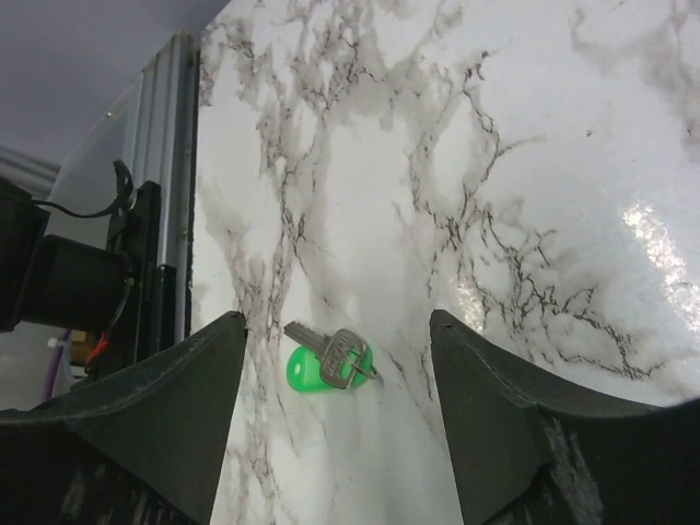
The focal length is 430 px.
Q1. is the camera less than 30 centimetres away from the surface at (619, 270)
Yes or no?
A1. yes

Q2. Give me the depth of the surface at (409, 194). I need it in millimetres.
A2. 197 millimetres

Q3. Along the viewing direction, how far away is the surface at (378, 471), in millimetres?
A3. 166 millimetres

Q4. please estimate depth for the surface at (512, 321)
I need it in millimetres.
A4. 151 millimetres

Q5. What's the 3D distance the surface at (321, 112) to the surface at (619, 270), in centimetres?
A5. 18.5 centimetres

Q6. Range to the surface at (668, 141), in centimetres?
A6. 13.7 centimetres

